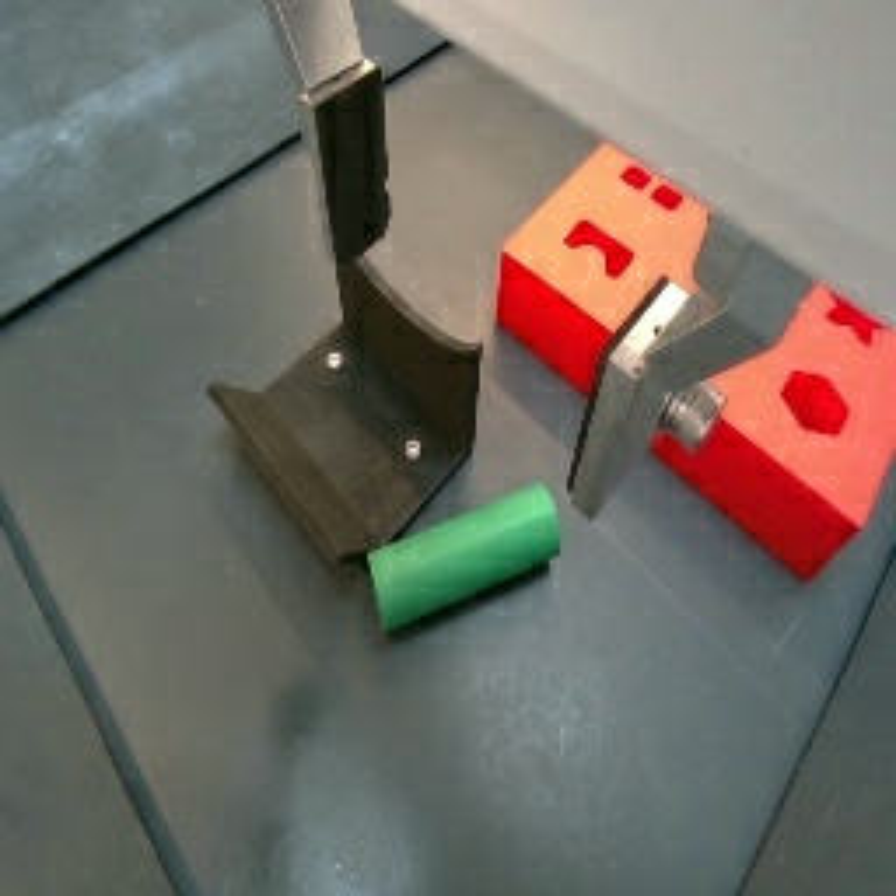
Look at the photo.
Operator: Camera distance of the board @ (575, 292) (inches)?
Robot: 13.2 inches
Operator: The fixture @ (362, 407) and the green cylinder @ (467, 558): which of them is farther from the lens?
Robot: the fixture
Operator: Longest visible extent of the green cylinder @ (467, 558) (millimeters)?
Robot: 101 millimeters
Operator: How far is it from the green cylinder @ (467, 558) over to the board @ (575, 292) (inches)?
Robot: 5.7 inches
